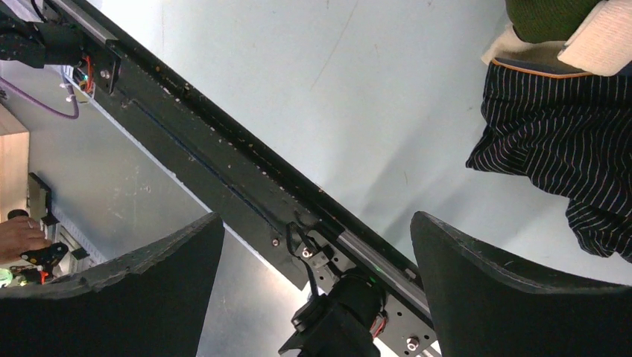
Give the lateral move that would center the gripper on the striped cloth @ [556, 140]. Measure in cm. 17.7 centimeters to the right
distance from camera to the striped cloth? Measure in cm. 23.6 centimeters
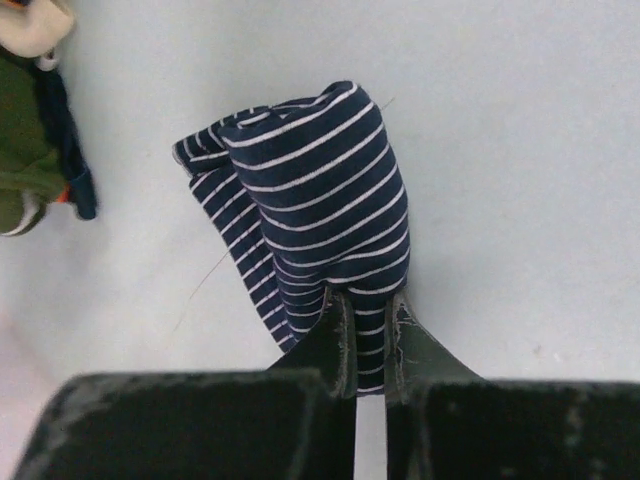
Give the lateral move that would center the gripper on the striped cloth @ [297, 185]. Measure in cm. 2.1 centimeters to the left
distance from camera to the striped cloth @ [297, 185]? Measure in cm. 11.9 centimeters
